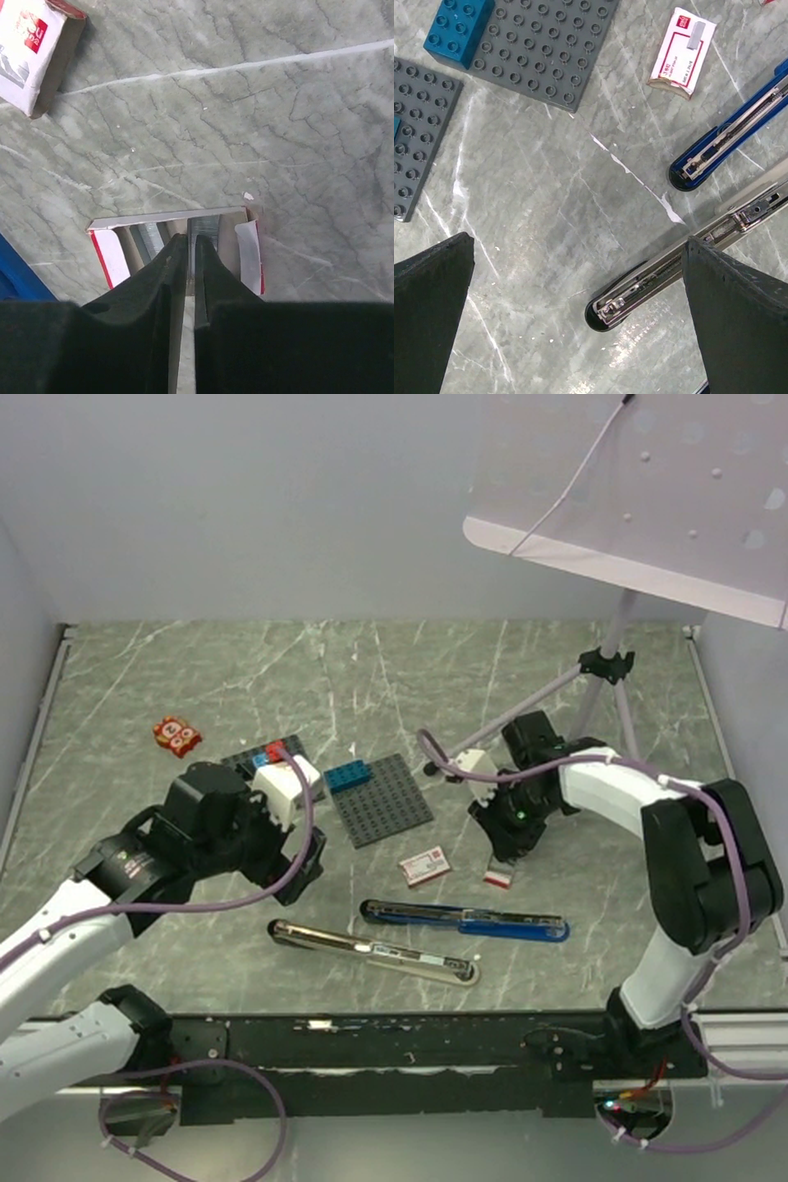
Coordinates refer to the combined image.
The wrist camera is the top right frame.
How far ahead, along the approach direction, is the silver stapler at (737, 217) from the gripper fingers? (in centimetres) No need to be exact. Write numbers in words. Answer: Eight centimetres.
Does the silver stapler at (737, 217) appear on the right-hand side relative to the gripper? Answer: Yep.
Give the distance from the end effector fingertips to the blue stapler at (779, 89). (in centimetres) No need to be exact. Write numbers in words. Answer: Twenty-three centimetres.
